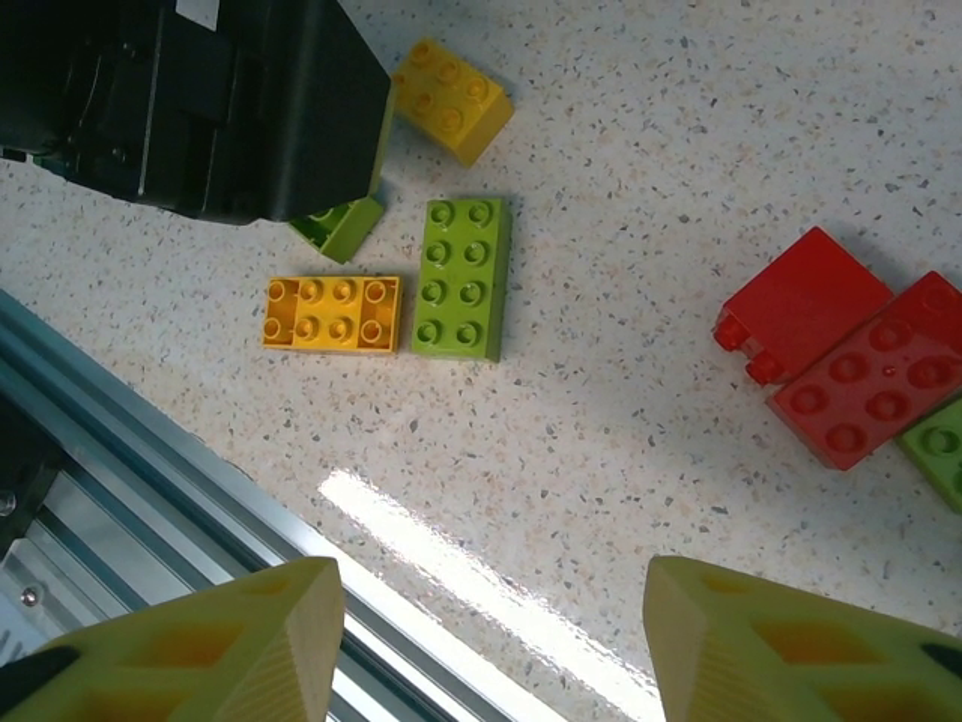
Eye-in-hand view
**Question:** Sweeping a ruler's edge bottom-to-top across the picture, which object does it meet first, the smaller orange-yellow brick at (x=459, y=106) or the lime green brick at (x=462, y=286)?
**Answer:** The lime green brick.

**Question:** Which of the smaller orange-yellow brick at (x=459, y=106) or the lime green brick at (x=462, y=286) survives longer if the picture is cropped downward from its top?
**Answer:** The lime green brick.

